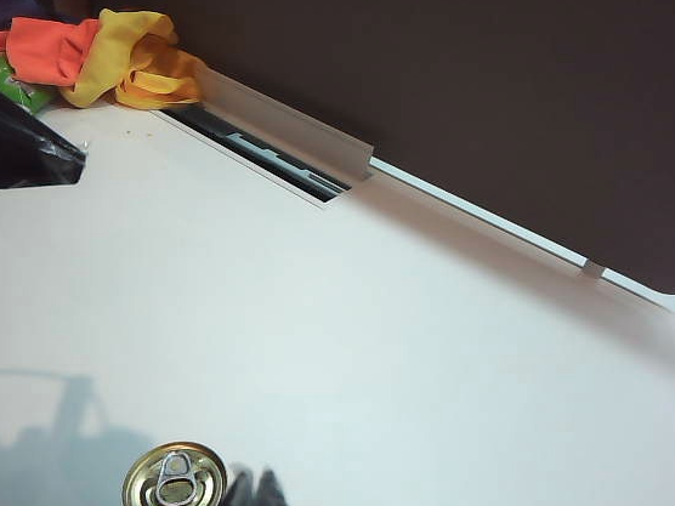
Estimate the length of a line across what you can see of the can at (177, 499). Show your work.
True size ≈ 4.9 cm
Opposite edges: (123, 499), (220, 499)
Apparent size = 220 − 123 = 97 px
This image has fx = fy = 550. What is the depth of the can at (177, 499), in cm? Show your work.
Depth = focal length × true size / apparent size = 550 × 4.9 / 97 = 27.8 cm
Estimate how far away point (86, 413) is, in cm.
44.5
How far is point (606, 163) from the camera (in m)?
0.620
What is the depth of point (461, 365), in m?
0.544
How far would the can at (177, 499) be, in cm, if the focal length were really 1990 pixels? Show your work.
Depth = focal length × true size / apparent size = 1990 × 4.9 / 97 = 100.5 cm
